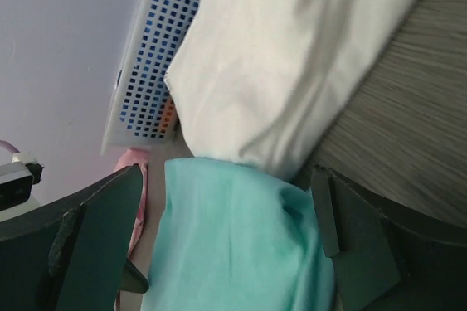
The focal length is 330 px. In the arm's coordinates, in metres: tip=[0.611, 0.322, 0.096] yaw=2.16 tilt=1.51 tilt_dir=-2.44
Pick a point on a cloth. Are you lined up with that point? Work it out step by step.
Cloth: pixel (300, 11)
Going straight down, the gripper lands at: (336, 199)
Error right in the picture ≈ 0.043 m, after correcting for the viewing angle (in raw pixels, the point is left of the landing spot)
Error up in the picture ≈ 0.081 m
Picture right, in the arm's axes = (cos(yaw), sin(yaw)) = (cos(2.16), sin(2.16)) = (-0.556, 0.831)
Picture up, in the arm's axes = (-sin(yaw), cos(yaw)) = (-0.831, -0.556)
Move = error right × picture right + error up × picture up = 0.043 × (-0.556, 0.831) + 0.081 × (-0.831, -0.556) = (-0.091, -0.009) m
New position = tip + move = (0.611, 0.322) + (-0.091, -0.009) = (0.520, 0.313) m
Distance to move = √((-0.091)² + (-0.009)²) = 0.091 m
Lined up (within 0.02 m)? 0.091 ≥ 0.02, so no
